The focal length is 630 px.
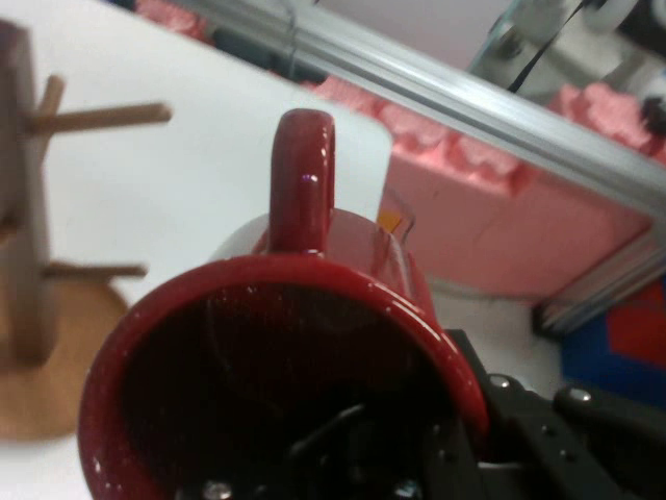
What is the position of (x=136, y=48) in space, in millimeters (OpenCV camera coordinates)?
(-207, -212, 668)

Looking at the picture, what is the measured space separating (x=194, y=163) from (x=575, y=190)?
2.418 feet

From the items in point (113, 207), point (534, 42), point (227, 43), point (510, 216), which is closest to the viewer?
point (113, 207)

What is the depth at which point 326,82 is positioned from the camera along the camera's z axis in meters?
1.08

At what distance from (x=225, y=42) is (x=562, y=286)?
84.6 centimetres

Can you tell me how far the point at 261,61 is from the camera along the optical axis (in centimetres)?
102.3

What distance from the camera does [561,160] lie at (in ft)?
3.25

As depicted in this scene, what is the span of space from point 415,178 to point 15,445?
2.766 feet

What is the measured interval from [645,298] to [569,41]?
1159 millimetres

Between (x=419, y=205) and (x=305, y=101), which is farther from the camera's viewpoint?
(x=419, y=205)

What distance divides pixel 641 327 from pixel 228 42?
0.93m

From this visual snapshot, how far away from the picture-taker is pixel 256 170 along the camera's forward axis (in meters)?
0.64

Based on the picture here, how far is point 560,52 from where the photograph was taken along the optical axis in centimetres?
201.0

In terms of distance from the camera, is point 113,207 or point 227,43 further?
point 227,43

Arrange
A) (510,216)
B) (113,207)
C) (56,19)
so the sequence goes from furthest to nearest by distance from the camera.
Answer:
1. (510,216)
2. (56,19)
3. (113,207)

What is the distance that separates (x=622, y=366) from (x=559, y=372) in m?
0.14

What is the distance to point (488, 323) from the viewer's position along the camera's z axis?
1.41m

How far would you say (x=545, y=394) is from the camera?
1.36 m

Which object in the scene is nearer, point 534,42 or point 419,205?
point 419,205

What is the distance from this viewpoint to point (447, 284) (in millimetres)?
1415

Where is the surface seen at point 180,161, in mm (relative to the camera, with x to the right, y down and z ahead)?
(-148, -85, 610)

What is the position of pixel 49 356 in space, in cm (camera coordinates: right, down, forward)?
(-20.3, 7.7, 45.5)

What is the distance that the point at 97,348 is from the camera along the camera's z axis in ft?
1.55
